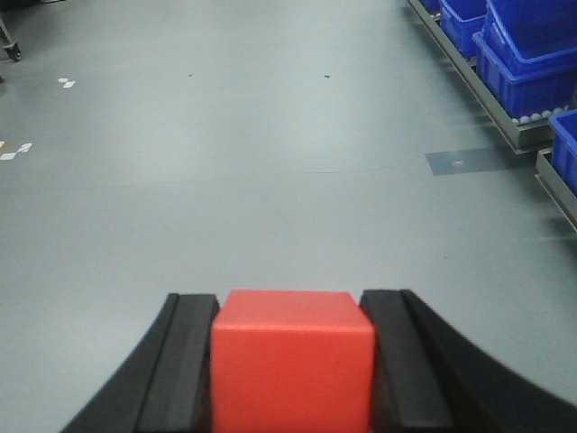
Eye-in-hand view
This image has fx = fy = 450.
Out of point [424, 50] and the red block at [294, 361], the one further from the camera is point [424, 50].
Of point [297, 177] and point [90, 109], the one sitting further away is point [90, 109].
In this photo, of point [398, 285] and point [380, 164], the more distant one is point [380, 164].
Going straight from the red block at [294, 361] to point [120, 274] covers 4.7 feet.
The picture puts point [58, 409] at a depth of 3.6 feet.
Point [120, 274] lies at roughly 4.6 feet from the camera.
